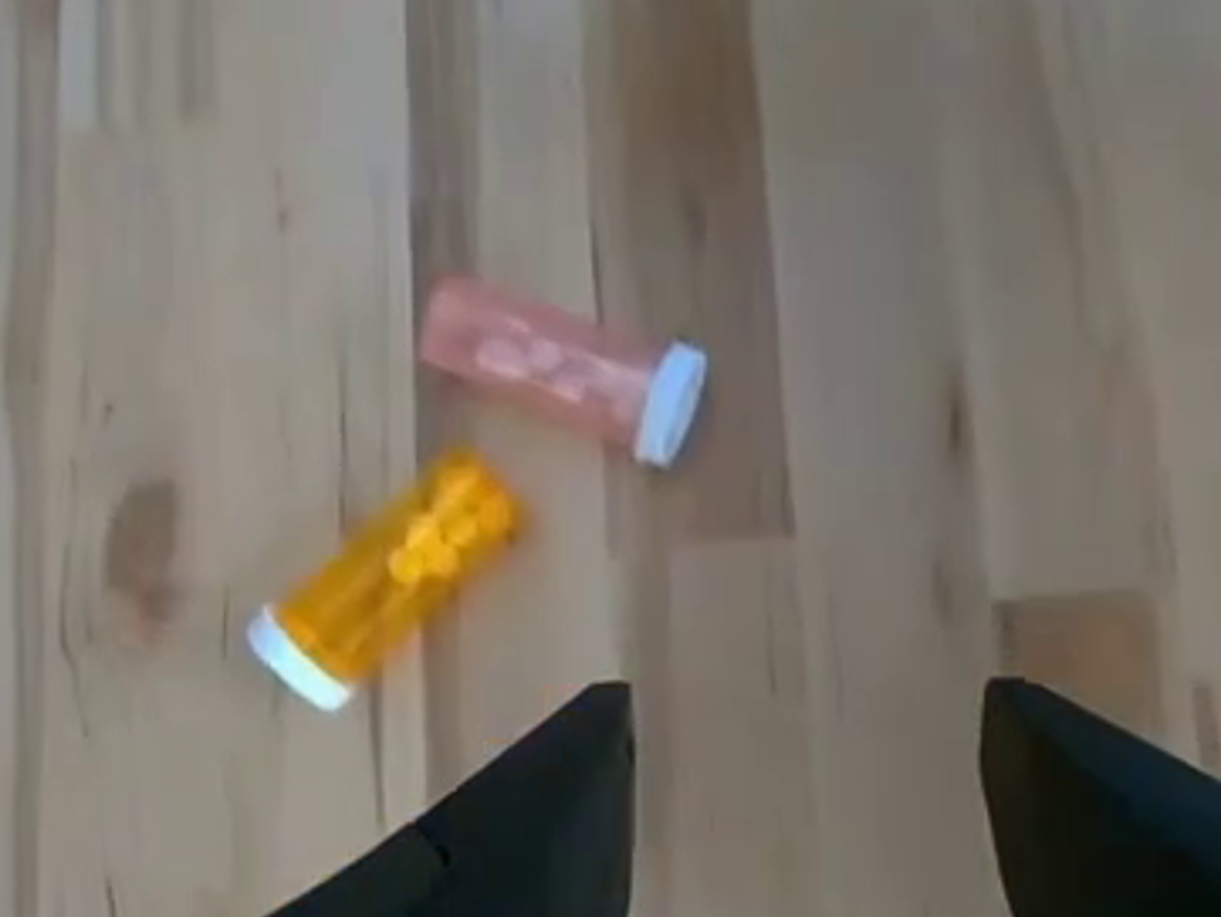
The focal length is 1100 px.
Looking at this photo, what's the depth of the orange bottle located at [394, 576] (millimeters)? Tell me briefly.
Along the camera's viewing axis, the orange bottle located at [394, 576] is 240 millimeters out.
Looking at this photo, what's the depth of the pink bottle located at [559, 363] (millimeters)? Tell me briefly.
Along the camera's viewing axis, the pink bottle located at [559, 363] is 255 millimeters out.
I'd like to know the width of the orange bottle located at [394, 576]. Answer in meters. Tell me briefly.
The orange bottle located at [394, 576] measures 0.025 meters across.
